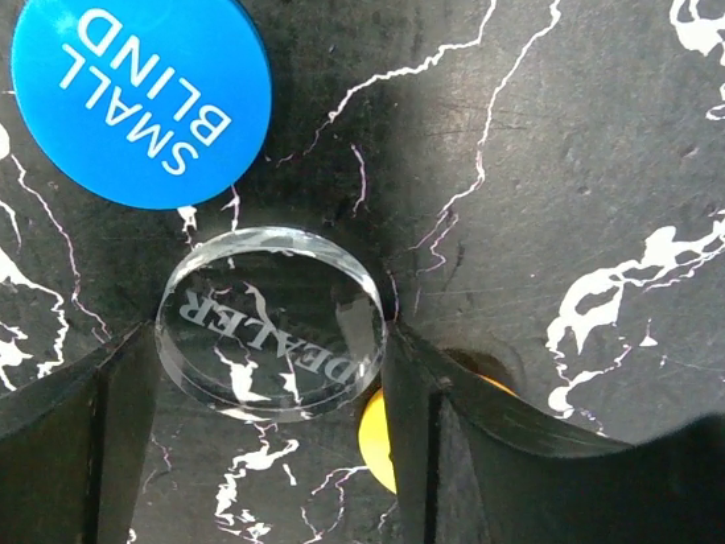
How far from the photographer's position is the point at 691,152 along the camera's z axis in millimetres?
130

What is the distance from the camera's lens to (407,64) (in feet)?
0.37

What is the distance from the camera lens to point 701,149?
13.0cm

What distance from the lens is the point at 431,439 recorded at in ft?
0.28

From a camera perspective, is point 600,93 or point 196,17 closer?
point 196,17

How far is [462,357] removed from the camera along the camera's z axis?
0.16 meters

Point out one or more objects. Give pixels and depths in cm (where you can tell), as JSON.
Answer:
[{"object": "yellow big blind button", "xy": [377, 437]}, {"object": "clear dealer button", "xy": [271, 336]}, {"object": "blue small blind button", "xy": [140, 74], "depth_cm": 10.3}]

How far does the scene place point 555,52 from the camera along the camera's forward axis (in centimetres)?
11.5

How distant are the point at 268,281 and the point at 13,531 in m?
0.08

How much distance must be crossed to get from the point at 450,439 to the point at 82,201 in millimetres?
96

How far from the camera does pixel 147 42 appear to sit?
10.0cm

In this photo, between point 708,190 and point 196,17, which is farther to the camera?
point 708,190

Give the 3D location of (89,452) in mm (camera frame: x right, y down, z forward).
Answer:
(-44, 29, 87)

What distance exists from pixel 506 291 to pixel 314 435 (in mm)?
73

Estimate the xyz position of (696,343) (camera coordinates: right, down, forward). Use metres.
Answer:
(0.089, 0.019, 0.164)

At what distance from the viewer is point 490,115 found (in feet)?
0.40

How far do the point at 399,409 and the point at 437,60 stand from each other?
0.07 meters

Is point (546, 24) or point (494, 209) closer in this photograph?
point (546, 24)
